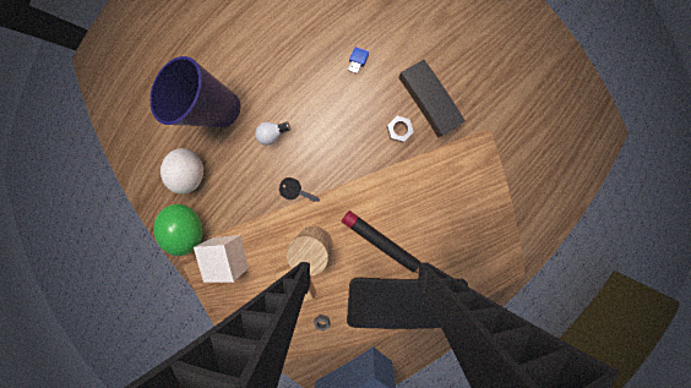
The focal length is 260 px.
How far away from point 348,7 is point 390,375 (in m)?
0.482

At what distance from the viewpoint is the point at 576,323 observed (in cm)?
121.6

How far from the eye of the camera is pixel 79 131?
130.8 cm

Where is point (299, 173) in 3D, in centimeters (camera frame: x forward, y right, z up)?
(29.4, -5.3, 2.4)

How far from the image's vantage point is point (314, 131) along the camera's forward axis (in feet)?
0.945

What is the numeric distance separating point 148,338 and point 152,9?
234.6 cm

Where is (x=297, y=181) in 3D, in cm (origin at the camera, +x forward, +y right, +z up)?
(29.2, -5.6, 1.4)

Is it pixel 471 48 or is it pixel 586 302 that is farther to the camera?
pixel 586 302

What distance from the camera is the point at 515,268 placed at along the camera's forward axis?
293 millimetres

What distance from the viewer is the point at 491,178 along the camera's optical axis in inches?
11.08

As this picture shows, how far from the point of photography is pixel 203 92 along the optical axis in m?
0.194

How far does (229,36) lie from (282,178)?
0.213m

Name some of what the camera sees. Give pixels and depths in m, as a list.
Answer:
- bulb [271, 132]: 0.267 m
- phone [388, 305]: 0.298 m
- block [431, 98]: 0.256 m
- key [294, 190]: 0.293 m
- nut [407, 129]: 0.273 m
- cylinder [310, 249]: 0.256 m

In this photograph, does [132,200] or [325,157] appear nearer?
[325,157]

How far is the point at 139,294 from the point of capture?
4.634 feet

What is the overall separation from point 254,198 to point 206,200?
72mm

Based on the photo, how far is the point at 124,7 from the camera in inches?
10.93

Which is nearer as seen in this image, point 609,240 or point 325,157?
point 325,157
